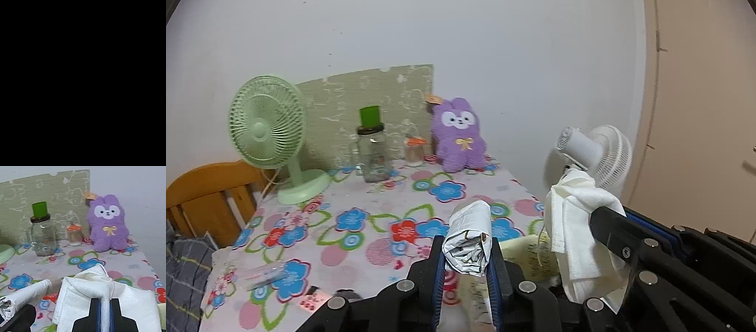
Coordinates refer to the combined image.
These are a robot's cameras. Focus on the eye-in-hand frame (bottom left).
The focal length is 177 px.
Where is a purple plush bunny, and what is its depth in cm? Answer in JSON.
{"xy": [108, 224], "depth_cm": 60.3}
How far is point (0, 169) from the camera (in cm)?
56.0
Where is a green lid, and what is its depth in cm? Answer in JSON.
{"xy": [40, 210], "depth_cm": 54.6}
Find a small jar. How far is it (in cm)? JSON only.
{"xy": [74, 234], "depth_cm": 64.9}
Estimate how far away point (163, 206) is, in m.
0.719
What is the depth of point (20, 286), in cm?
46.2
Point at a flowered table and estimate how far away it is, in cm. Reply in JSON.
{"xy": [128, 264], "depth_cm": 54.1}
